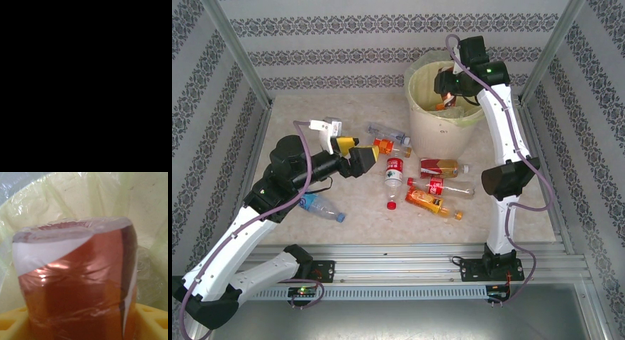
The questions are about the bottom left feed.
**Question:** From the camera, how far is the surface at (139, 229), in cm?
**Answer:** 20.2 centimeters

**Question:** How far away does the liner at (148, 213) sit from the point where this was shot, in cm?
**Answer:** 16.5 centimeters

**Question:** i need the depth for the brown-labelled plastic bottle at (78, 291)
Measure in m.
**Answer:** 0.061 meters

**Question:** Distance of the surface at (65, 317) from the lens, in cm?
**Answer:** 6.3 centimeters

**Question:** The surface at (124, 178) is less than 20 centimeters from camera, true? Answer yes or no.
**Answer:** yes

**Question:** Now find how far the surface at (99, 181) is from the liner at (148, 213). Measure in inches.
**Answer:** 2.8 inches

